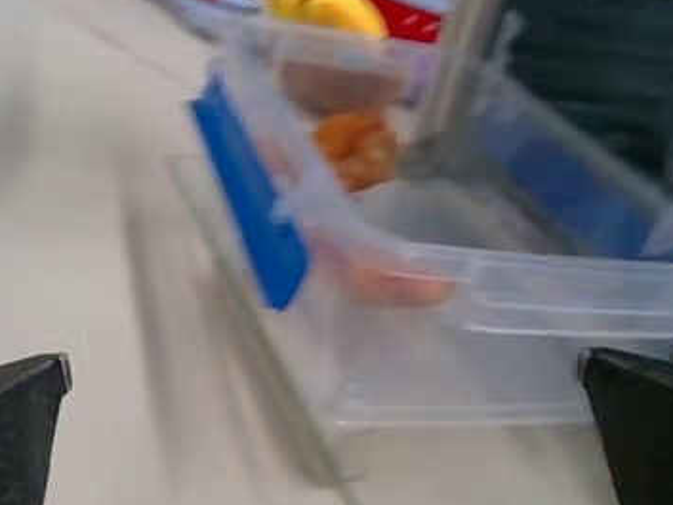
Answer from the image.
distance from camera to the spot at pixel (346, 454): 10.2 inches.
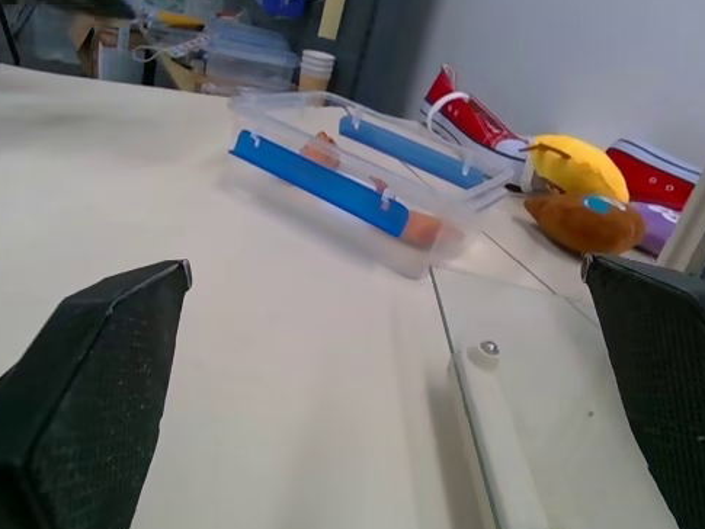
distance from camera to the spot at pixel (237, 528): 8.1 inches.
